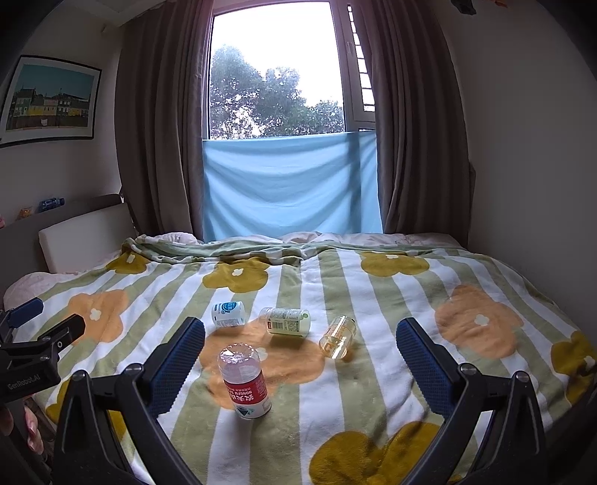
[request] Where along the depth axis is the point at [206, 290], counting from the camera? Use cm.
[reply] 71 cm
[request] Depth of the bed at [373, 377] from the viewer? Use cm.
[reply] 36 cm
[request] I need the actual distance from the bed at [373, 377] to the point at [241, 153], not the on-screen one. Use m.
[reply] 1.27 m
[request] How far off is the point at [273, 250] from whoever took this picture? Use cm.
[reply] 87 cm
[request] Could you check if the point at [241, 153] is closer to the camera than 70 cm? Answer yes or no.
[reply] no
